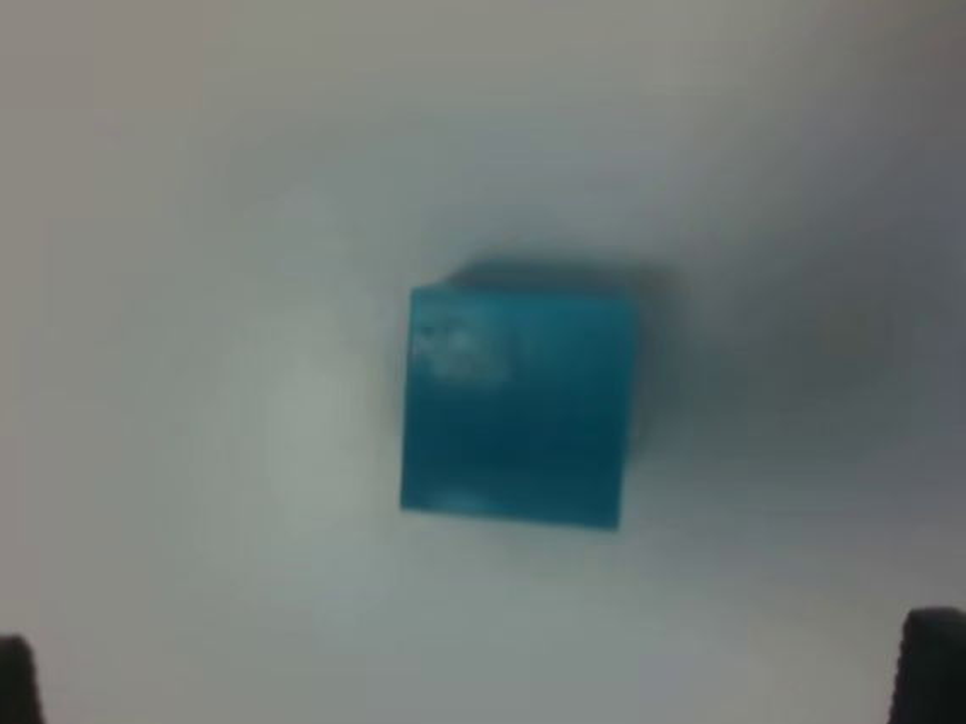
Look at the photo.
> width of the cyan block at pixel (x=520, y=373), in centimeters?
About 4.1 cm.
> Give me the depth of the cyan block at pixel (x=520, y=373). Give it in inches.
About 7.5 in.
